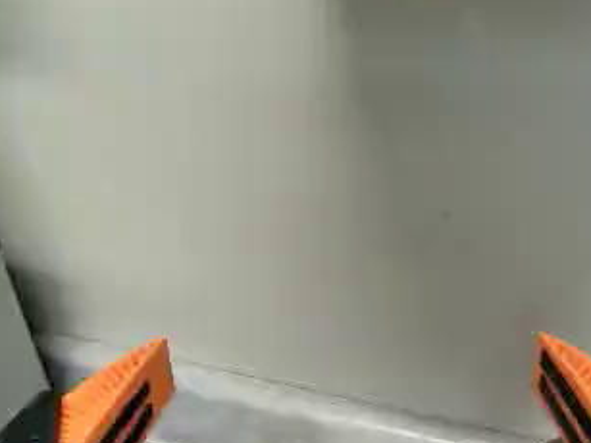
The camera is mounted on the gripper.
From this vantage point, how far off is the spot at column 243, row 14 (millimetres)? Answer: 339 millimetres
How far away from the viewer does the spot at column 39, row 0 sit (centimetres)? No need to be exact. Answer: 40 centimetres
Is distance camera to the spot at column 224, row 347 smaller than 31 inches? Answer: yes
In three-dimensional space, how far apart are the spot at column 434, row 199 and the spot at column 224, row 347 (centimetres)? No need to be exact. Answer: 27 centimetres
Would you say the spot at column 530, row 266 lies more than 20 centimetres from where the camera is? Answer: yes
